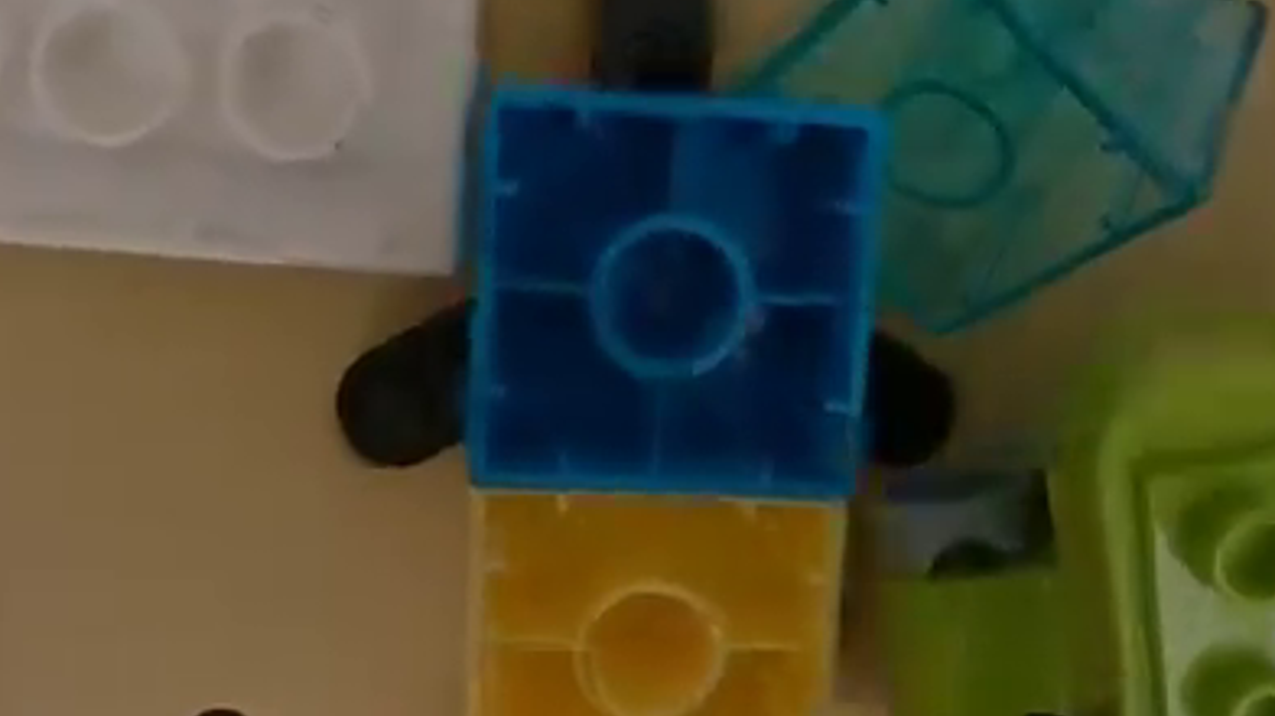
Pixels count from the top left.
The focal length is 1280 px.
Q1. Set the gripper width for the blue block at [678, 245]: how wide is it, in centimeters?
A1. To grasp the blue block at [678, 245], the gripper must open about 3.1 cm.

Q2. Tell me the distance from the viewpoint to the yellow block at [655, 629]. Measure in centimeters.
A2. In this image, the depth of the yellow block at [655, 629] is roughly 11.3 cm.

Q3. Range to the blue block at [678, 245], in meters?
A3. In this image, the depth of the blue block at [678, 245] is roughly 0.102 m.

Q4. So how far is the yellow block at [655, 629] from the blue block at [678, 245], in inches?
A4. The actual distance between the yellow block at [655, 629] and the blue block at [678, 245] is close to 1.4 in.

